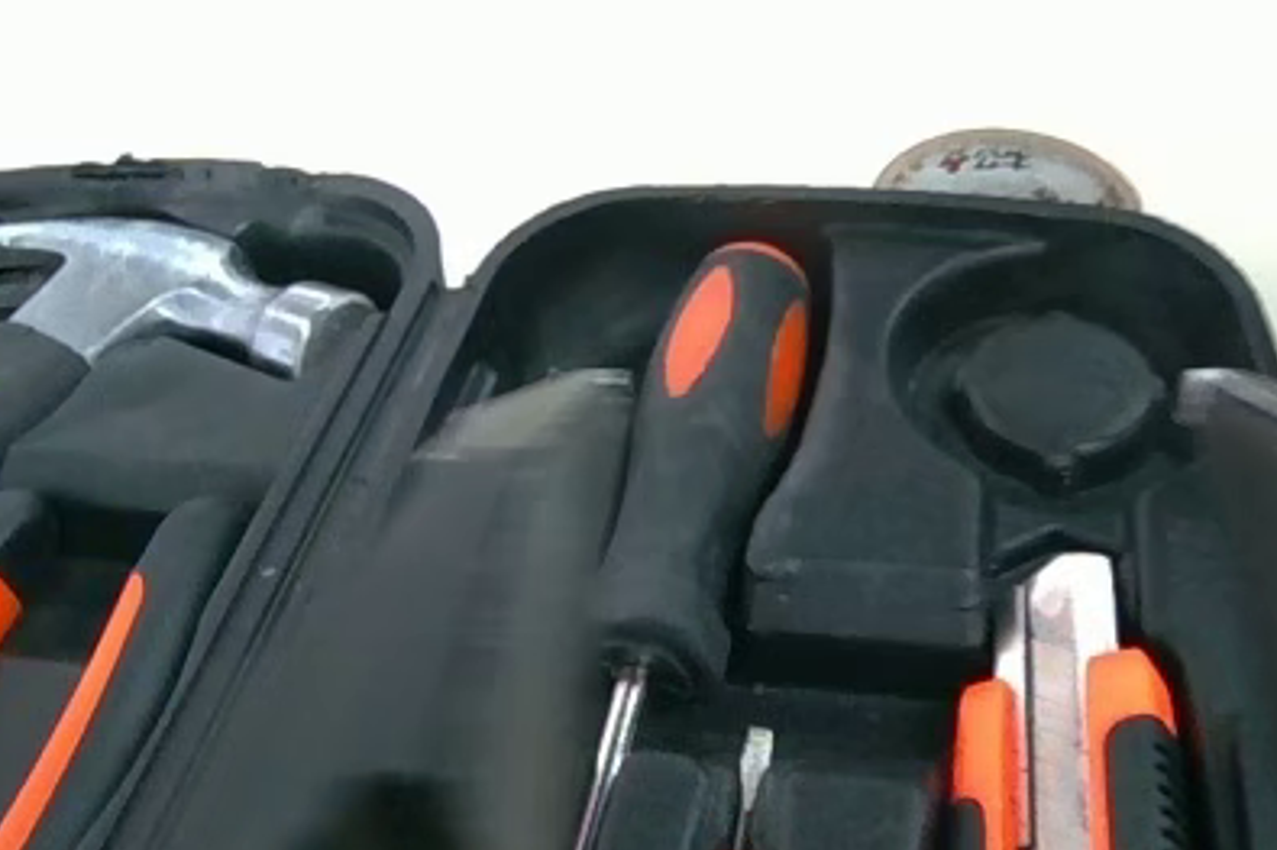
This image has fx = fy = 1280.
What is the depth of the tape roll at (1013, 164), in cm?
28.1
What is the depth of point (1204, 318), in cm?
21.7
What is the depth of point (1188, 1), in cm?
33.4
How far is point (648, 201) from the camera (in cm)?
23.9
